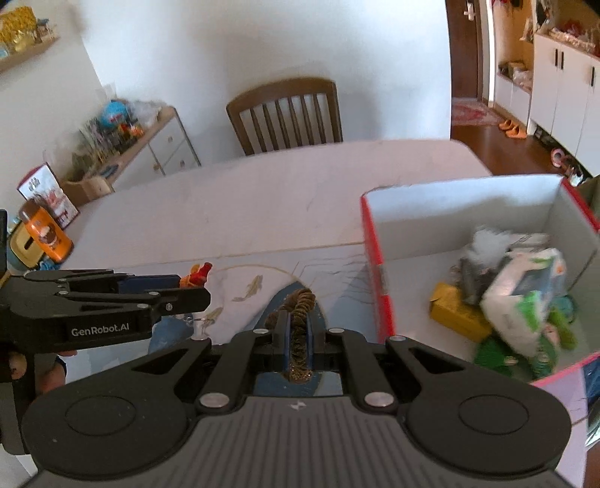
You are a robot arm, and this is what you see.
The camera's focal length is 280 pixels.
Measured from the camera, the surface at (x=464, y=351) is 0.243 m away.
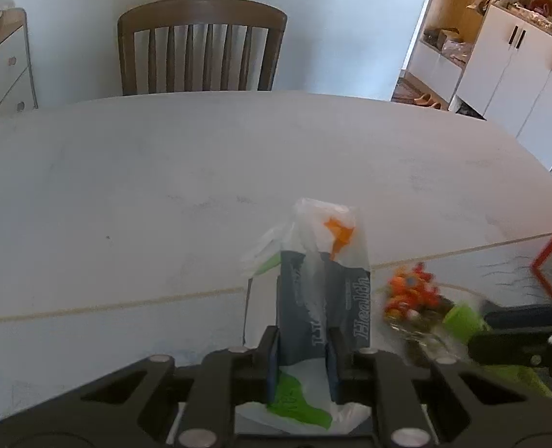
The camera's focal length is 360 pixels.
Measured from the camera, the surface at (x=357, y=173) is 0.367 m away.
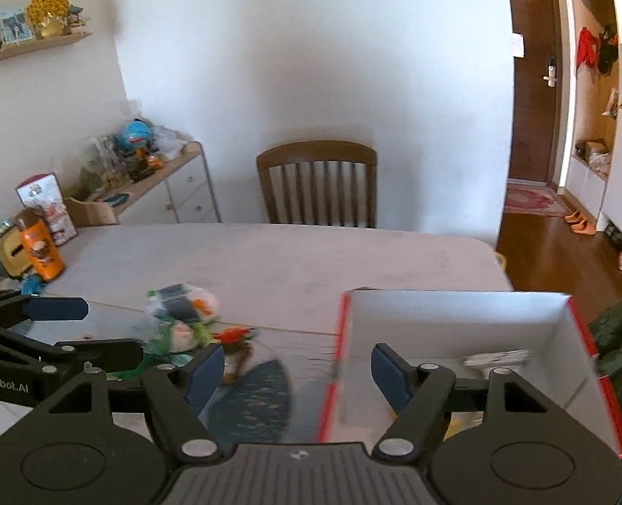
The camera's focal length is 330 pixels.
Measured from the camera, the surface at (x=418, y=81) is 1.072 m away.
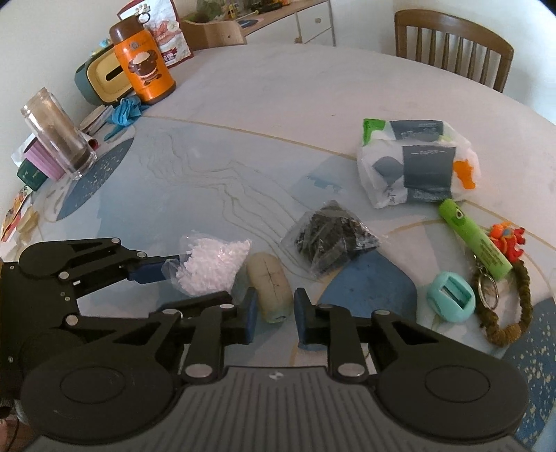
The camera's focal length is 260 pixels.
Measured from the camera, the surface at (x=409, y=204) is 0.206 m away.
